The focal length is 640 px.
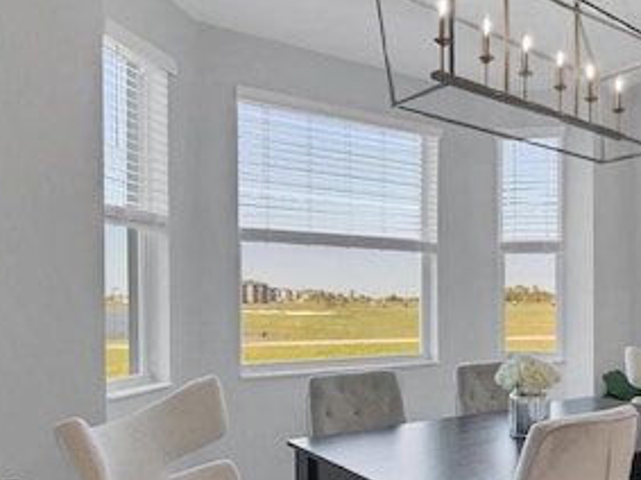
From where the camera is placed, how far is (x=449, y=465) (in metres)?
2.02

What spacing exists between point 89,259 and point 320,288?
1.63m

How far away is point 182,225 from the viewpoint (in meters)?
3.58

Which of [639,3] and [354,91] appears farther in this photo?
[354,91]

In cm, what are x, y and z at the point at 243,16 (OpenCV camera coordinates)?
(-37, -117, 366)

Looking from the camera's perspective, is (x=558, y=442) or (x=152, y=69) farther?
(x=152, y=69)

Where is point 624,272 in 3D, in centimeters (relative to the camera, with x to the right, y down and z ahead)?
(210, 22, 412)

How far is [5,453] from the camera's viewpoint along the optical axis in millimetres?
2524

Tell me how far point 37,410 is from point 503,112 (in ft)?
10.9

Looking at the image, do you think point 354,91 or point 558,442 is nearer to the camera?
point 558,442

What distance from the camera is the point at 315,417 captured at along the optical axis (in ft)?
9.38

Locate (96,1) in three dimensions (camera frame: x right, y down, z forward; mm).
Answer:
(-844, -924, 2828)

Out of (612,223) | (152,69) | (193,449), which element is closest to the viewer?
(193,449)

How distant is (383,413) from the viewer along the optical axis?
299 centimetres

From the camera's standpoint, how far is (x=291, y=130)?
4.03 metres

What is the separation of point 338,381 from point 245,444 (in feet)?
3.31

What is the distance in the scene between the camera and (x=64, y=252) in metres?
2.68

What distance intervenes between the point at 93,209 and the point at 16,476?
1.04 m

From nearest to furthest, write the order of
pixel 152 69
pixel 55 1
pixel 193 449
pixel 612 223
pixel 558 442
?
pixel 558 442 < pixel 193 449 < pixel 55 1 < pixel 152 69 < pixel 612 223

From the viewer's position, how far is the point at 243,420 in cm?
369

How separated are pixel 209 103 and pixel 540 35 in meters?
1.90

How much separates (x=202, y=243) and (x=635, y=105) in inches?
120

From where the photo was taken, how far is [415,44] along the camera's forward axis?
391cm
